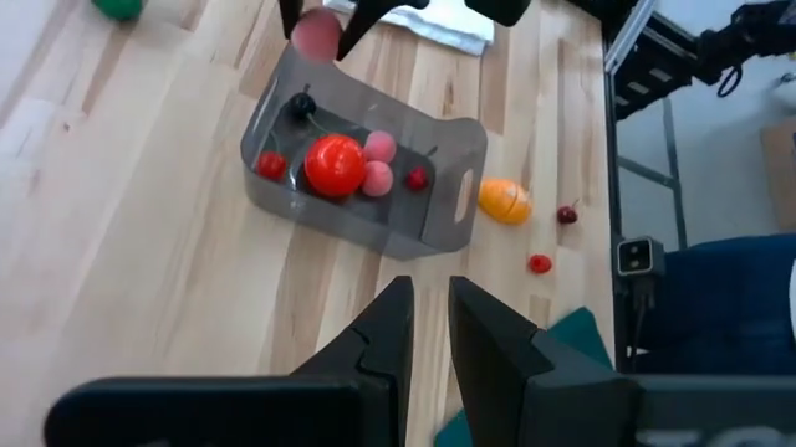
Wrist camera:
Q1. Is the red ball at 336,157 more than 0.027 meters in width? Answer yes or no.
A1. yes

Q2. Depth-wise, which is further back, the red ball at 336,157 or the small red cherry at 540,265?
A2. the small red cherry

